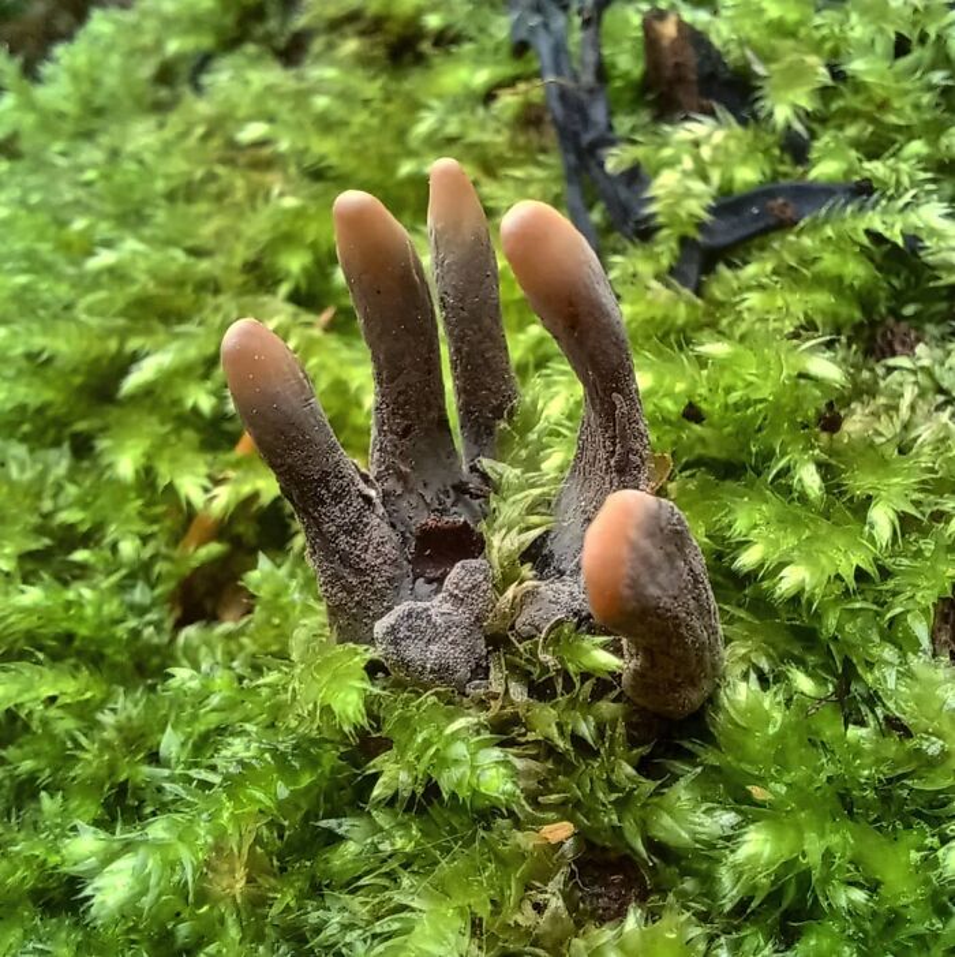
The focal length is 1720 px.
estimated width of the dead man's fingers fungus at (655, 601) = 0.8 cm
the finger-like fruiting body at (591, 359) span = 2.8 cm
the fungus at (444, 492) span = 5.0 cm
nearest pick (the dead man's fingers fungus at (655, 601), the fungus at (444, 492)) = The dead man's fingers fungus
